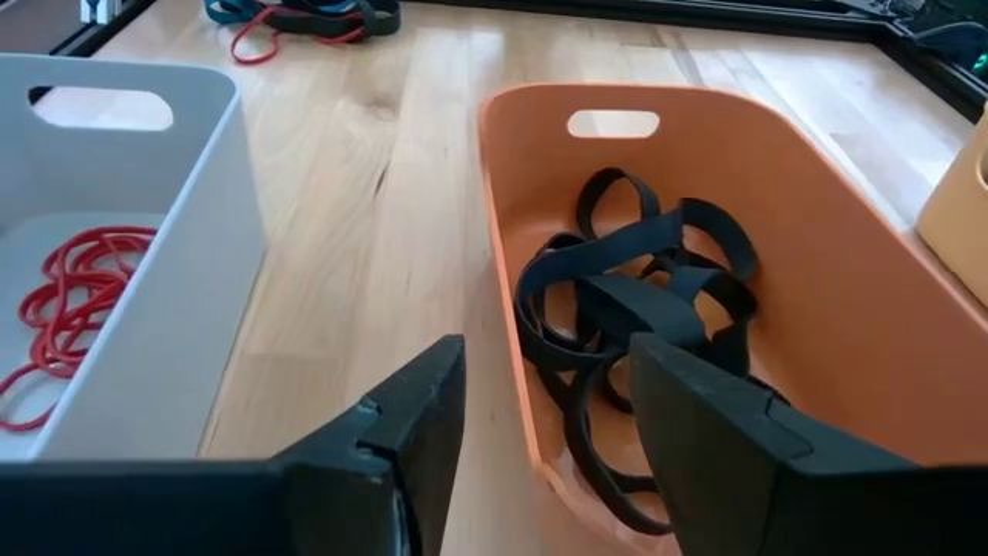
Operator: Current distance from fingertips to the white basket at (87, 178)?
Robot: About 255 millimetres from the white basket at (87, 178).
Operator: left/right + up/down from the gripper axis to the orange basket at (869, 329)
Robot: It's 130 millimetres right and 28 millimetres down in the gripper's frame.
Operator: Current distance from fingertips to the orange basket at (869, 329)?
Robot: About 150 millimetres from the orange basket at (869, 329).
